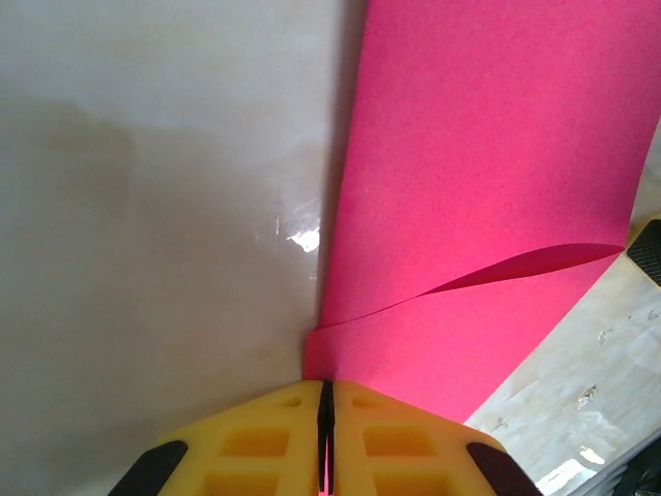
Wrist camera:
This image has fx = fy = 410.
Q: Using the camera on my hand, how far up or down is the paper @ (506, 116) from where I point?
A: up 6.1 cm
Q: Left or right of the claw is the paper @ (506, 116)?
A: right
Q: What distance separates the paper @ (506, 116) from the camera?
A: 8.1 cm
